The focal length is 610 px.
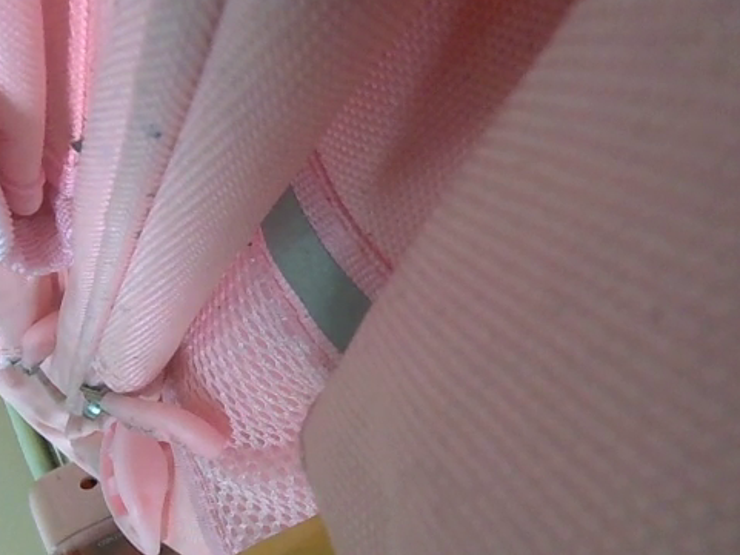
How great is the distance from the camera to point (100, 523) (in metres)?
0.298

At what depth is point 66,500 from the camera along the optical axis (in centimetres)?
30.5

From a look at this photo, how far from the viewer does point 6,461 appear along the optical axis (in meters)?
0.677

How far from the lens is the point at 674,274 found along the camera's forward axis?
0.048 metres

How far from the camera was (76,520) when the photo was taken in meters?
0.297

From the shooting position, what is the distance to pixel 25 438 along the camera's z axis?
689 mm

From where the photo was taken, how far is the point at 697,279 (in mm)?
47

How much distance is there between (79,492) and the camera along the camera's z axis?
0.308 meters

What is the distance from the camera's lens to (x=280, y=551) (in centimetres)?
7.1
